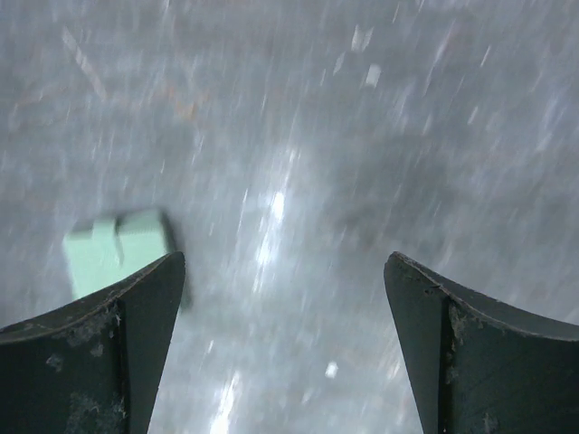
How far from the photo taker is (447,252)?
22.2 centimetres

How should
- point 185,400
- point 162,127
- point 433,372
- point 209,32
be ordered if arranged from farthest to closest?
point 185,400 → point 162,127 → point 209,32 → point 433,372

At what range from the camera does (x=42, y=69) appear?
0.301 metres

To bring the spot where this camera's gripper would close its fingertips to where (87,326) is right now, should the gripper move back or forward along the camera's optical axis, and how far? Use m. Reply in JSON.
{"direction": "back", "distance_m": 0.071}

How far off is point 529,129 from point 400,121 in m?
0.071

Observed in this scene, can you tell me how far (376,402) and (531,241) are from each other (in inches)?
5.86

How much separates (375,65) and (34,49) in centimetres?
28.7

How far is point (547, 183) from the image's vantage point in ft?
0.657

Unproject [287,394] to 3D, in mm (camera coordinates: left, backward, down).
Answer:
(1, -272, 136)

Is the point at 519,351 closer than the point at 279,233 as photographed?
Yes

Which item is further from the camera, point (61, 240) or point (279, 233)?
point (61, 240)

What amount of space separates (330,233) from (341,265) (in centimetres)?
2.3

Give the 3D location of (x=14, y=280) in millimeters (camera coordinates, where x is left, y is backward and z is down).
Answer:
(271, -348, 62)

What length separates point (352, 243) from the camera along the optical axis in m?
0.240

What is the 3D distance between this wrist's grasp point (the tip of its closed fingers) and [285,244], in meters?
0.105

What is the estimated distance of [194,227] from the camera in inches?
10.86

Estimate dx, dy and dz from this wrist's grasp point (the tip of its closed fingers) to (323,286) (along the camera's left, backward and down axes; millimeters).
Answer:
(-27, -101, 30)

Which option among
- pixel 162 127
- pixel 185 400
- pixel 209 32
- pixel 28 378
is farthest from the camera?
pixel 185 400

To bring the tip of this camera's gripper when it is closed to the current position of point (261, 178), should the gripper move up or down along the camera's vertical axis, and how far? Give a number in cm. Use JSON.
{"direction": "up", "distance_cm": 4.6}

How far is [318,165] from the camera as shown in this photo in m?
0.239

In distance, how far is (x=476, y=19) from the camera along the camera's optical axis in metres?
0.200

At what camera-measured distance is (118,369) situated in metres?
0.092

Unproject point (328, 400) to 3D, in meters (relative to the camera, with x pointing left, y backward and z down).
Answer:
(-0.030, -0.262, 0.136)

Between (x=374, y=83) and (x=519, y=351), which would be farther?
(x=374, y=83)

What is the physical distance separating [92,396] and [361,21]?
23.2cm

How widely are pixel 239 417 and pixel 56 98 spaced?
0.310 meters

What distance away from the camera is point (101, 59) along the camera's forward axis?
0.921 ft
